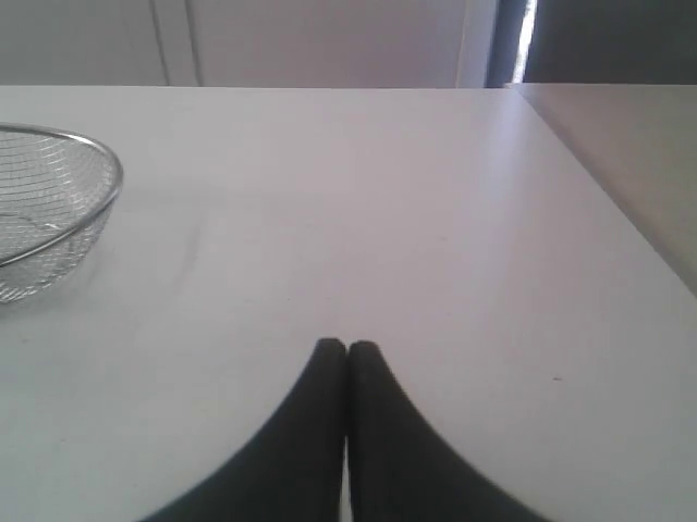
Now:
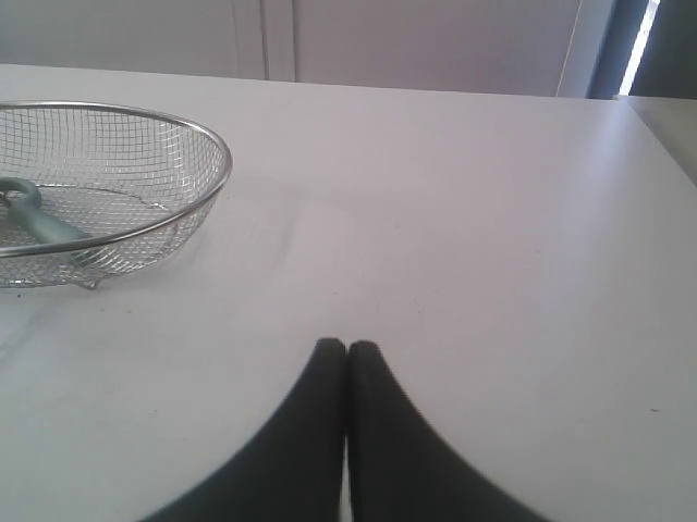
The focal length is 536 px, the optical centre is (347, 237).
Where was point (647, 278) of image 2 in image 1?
[542, 253]
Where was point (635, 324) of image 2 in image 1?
[533, 298]
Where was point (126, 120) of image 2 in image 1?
[4, 137]
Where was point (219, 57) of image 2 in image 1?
[112, 63]
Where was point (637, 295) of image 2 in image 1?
[534, 270]
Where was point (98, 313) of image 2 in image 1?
out of view
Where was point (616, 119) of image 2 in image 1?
[511, 107]
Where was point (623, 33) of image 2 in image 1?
[511, 22]
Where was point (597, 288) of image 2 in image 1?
[498, 267]
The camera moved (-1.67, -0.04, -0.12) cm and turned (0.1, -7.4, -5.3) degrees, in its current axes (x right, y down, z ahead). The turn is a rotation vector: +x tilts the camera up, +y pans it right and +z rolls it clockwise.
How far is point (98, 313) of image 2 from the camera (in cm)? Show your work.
Match in image 1: out of view, so can't triangulate
Depth ~ 35.4 cm
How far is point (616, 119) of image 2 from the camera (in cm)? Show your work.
Match in image 1: (511, 107)
Lens distortion: small
Without the rotation = (511, 107) rotated by (-0.1, 7.4, 5.3) degrees = (602, 121)
Disparity in x = 602 - 616 = -14 px
Pixels from centre = 602 - 347 = 255 px
Depth = (focal length * move right - pixels from centre * move ahead) / disparity = (536 * (-1.67) - 255 * (-0.12)) / (-14) = (-895.12 - (-30.6)) / (-14) = -864.52 / (-14) = 61.8 cm
